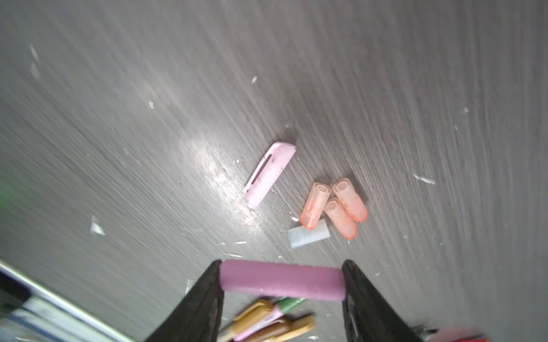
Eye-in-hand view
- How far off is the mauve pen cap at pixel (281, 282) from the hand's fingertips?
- roughly 0.4 in
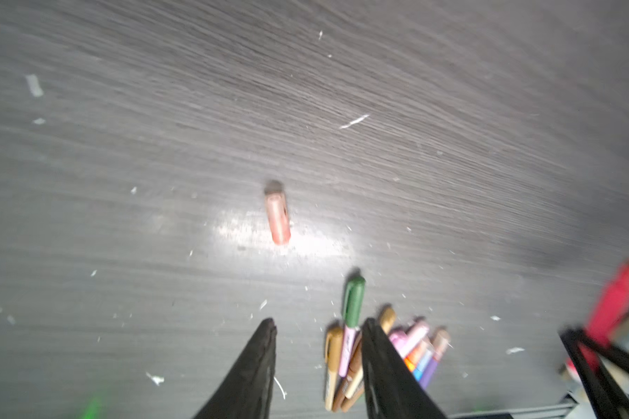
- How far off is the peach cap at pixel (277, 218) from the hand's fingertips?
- roughly 3.8 in
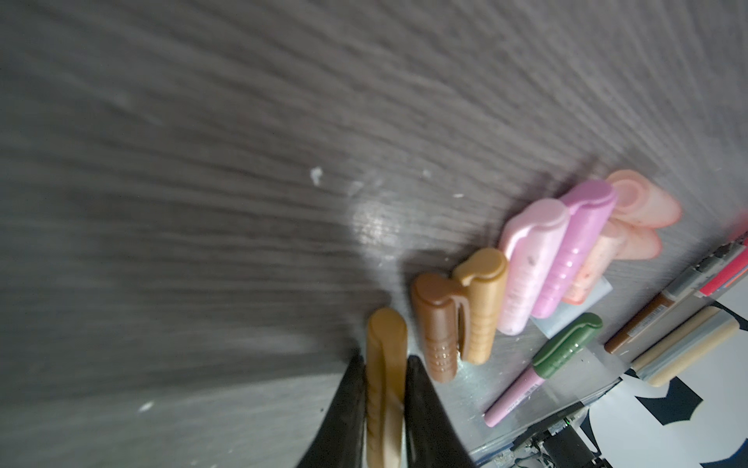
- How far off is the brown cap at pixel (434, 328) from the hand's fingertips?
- roughly 1.2 in
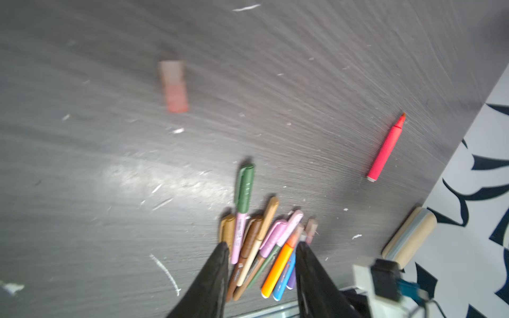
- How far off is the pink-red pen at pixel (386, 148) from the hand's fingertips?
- roughly 12.4 in
